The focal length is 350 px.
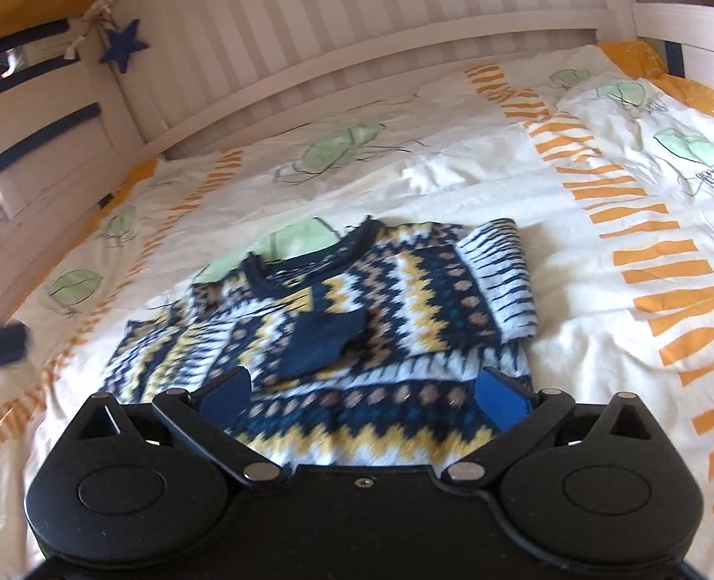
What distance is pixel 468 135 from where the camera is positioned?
510 mm

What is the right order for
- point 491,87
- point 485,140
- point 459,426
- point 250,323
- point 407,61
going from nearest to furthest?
1. point 459,426
2. point 250,323
3. point 485,140
4. point 491,87
5. point 407,61

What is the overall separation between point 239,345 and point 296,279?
0.347ft

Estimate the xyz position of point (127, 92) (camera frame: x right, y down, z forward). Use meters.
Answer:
(-0.977, -0.832, 1.048)

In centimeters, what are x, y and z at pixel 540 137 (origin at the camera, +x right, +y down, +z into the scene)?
(25.7, -21.5, 40.5)

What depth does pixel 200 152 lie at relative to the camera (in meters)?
1.17

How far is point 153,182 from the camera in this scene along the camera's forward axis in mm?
983

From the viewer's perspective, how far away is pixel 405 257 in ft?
0.99

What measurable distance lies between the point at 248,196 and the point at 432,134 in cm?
40.8

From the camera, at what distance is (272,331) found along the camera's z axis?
29.8 cm

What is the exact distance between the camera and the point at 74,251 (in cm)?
72.9

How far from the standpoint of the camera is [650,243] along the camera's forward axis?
0.22 metres

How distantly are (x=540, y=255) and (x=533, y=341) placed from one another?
9.2 centimetres

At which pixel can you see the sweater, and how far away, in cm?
(342, 311), 29.1 cm

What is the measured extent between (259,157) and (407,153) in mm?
581

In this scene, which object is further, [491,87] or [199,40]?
[199,40]

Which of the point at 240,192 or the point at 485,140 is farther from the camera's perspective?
the point at 240,192

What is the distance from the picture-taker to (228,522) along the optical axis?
0.04m
